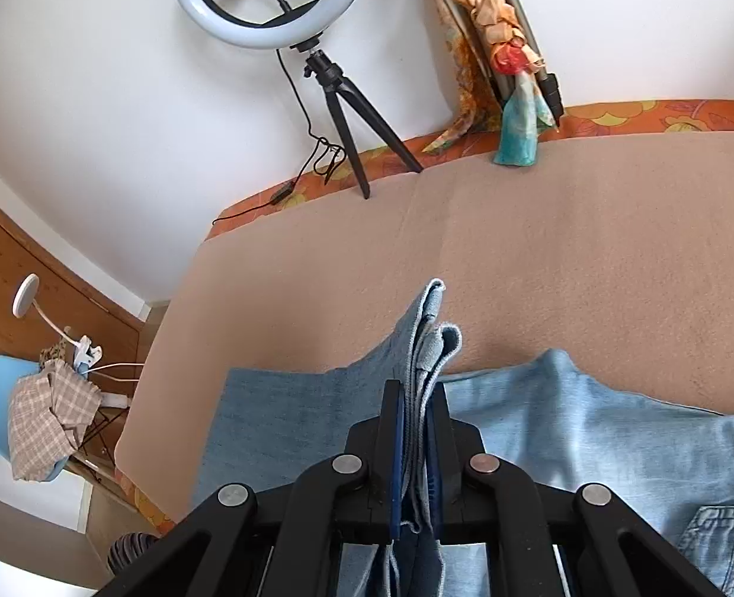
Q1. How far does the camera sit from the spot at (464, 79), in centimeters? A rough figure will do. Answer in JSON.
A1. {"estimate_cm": 37}

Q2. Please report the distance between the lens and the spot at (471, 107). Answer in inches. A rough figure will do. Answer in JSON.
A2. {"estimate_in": 16}

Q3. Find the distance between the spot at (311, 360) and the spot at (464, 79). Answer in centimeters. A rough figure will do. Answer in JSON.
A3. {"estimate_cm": 37}

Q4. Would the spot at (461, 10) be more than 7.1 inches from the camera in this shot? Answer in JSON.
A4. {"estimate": true}

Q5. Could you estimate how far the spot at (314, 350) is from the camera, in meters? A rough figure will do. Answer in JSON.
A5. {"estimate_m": 0.39}

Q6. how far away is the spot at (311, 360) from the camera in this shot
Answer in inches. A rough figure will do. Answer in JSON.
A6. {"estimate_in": 15}

